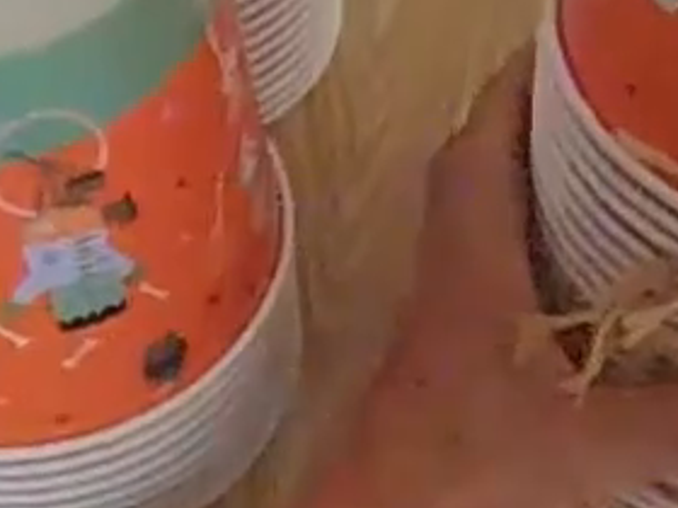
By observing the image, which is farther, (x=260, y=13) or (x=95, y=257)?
(x=260, y=13)

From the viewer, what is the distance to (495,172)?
378 millimetres

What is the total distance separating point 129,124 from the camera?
1.031 feet

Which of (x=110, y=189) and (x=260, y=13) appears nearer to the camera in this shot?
(x=110, y=189)

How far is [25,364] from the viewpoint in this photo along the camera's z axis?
347 millimetres

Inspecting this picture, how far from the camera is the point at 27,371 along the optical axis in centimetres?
34.8

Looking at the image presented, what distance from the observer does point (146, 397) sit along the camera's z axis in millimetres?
375

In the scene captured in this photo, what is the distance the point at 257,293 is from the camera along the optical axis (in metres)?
0.398

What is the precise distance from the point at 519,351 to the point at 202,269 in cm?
8.7

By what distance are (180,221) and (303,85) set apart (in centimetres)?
19.7

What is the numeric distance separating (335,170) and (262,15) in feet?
0.216

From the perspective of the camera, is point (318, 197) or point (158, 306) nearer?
point (158, 306)

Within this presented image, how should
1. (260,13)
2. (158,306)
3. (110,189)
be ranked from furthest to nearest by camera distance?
1. (260,13)
2. (158,306)
3. (110,189)

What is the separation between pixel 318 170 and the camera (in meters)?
0.521

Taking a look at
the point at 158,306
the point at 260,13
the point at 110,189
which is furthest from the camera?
the point at 260,13

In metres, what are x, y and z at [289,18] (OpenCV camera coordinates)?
(-0.019, -0.092, 0.520)

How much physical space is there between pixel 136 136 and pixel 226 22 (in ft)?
0.159

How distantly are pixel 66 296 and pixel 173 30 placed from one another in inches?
2.80

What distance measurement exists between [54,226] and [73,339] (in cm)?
4.1

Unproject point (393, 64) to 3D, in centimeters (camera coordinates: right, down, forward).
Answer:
(2.2, -7.9, 55.6)

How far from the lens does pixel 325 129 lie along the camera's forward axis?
1.743 ft

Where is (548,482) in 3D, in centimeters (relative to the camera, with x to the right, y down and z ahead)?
(5.2, 5.6, 34.0)

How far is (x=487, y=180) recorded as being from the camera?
0.378 m
